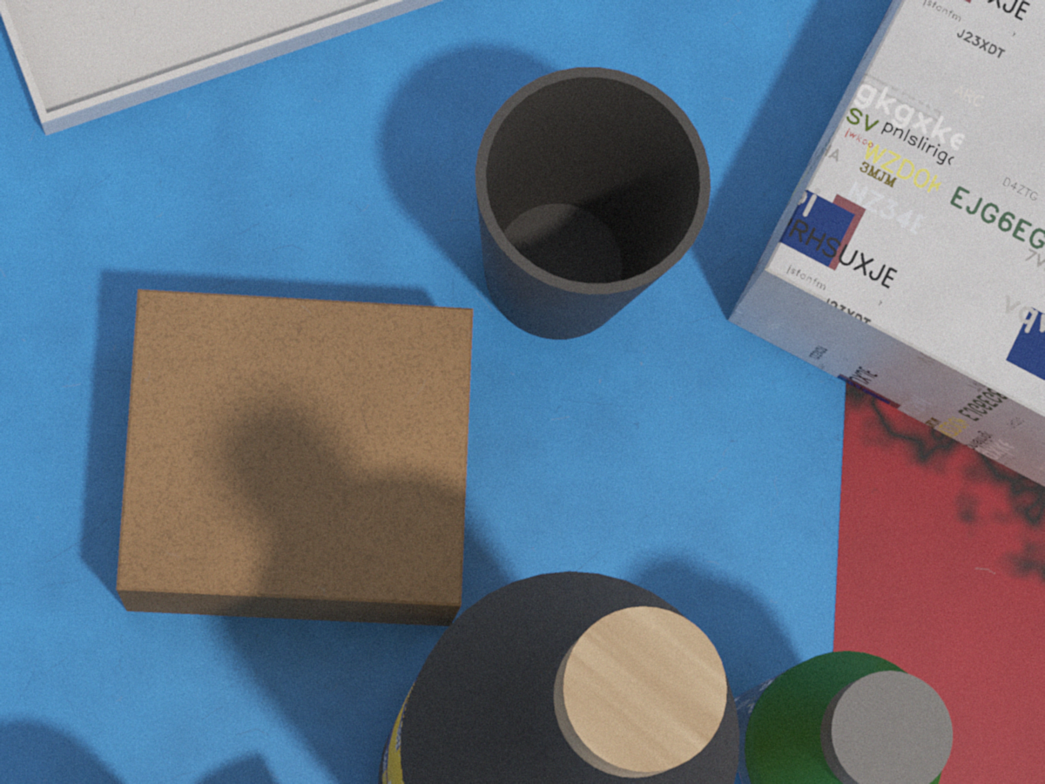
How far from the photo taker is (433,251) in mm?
778

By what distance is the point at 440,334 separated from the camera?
2.366ft

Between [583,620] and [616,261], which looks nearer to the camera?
[583,620]

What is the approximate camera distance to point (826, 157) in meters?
0.729

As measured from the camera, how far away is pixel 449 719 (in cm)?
54.3

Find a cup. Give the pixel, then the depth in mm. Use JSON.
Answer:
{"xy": [585, 198], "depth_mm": 773}

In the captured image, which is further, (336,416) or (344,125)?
(344,125)

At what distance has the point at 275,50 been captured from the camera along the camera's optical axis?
78.0 centimetres

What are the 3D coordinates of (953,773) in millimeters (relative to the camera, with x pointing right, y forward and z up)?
(131, 757, -116)

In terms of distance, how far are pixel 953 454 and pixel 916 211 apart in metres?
0.091

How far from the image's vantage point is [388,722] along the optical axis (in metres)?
0.746

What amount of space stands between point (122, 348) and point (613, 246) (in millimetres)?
156

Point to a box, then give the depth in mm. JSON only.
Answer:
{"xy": [296, 459], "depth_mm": 710}

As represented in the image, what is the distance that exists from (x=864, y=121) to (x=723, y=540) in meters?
0.136

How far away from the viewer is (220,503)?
705mm

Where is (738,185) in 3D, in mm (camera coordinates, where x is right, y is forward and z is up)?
(69, 792, 66)

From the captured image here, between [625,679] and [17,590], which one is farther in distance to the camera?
[17,590]

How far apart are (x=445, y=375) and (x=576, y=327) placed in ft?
0.169

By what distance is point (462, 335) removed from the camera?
722 millimetres
